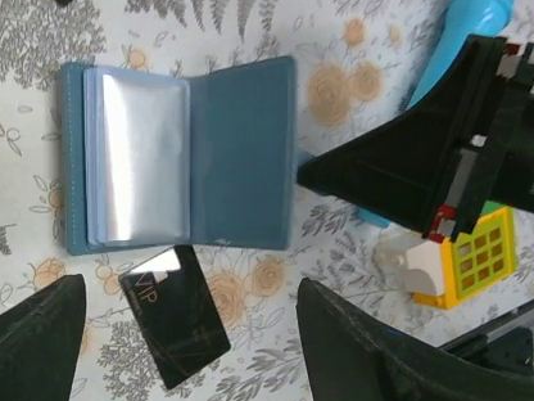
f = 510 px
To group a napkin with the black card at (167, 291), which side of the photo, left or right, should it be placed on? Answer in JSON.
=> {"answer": "left"}
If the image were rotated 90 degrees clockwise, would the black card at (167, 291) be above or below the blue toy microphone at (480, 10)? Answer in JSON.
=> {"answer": "above"}
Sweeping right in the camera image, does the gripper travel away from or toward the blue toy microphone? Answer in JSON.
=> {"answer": "toward"}
